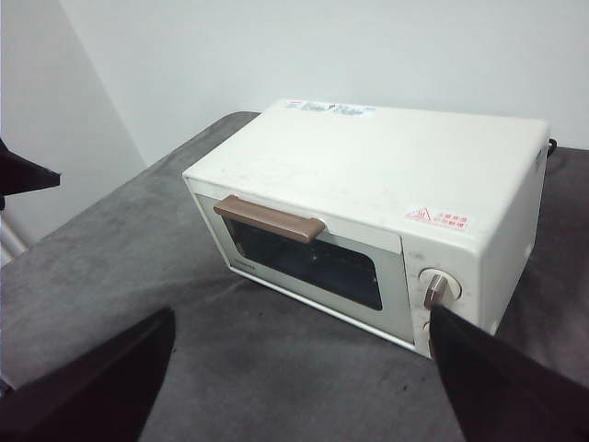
[request] lateral offset of the handle at pixel <295, 227> from the gripper fingers?
[reply] Left: 6 millimetres
[request] How much more forward travel do the fingers need to be level with the handle at pixel <295, 227>?
(1) 260 millimetres (2) 842 millimetres (3) 468 millimetres
[reply] (1) 260 millimetres
